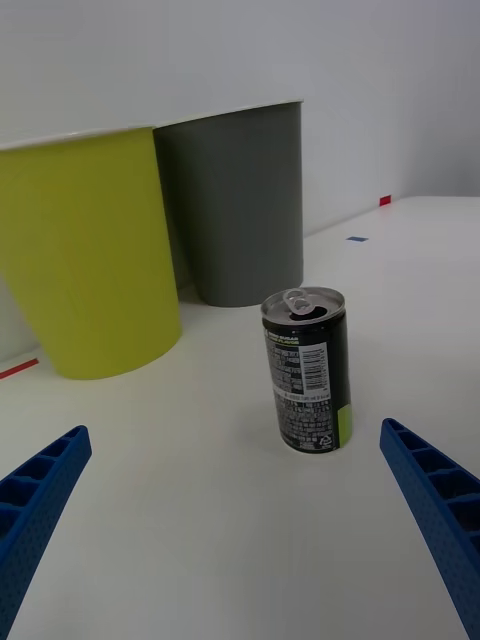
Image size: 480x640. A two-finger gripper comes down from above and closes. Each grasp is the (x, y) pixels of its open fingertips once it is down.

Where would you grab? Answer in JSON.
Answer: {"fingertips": [[250, 350], [365, 337]]}

